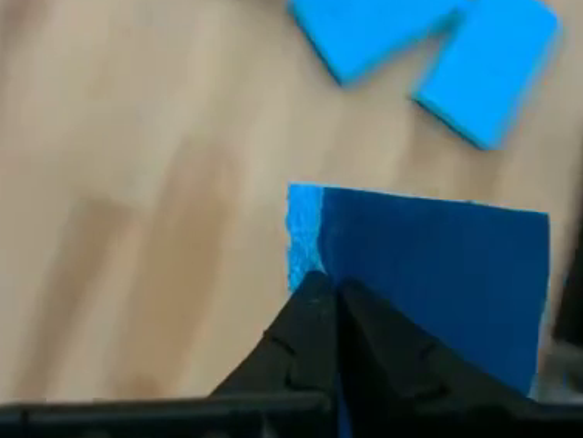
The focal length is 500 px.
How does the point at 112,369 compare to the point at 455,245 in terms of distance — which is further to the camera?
the point at 112,369

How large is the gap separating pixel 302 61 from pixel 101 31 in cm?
11.6

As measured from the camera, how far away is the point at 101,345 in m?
0.282

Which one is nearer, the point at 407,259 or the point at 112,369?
the point at 407,259

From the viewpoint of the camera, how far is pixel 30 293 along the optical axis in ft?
0.895

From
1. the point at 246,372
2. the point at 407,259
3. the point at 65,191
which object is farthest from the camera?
the point at 65,191

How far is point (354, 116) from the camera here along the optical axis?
0.313 m

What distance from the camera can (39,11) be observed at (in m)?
0.269

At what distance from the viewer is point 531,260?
0.457 ft

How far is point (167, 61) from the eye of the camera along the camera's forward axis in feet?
0.938

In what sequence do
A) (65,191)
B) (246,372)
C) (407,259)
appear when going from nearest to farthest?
1. (246,372)
2. (407,259)
3. (65,191)

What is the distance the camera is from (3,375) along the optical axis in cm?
27.1

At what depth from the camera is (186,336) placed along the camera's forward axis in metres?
0.293

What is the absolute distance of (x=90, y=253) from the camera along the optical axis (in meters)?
0.279

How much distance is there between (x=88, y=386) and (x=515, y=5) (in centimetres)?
35.1

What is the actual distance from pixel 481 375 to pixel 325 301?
0.033 m

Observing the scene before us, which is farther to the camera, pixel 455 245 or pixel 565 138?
pixel 565 138

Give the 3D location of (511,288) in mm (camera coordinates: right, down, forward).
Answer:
(59, 19, 135)

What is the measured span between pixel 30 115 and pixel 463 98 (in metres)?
0.255

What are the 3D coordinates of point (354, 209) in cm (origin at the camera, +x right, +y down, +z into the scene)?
(1.4, -0.2, 11.2)

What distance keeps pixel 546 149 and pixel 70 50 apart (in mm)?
312

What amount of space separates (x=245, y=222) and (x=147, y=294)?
7.0 centimetres

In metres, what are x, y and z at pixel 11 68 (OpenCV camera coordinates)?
(-0.150, -0.081, 0.267)
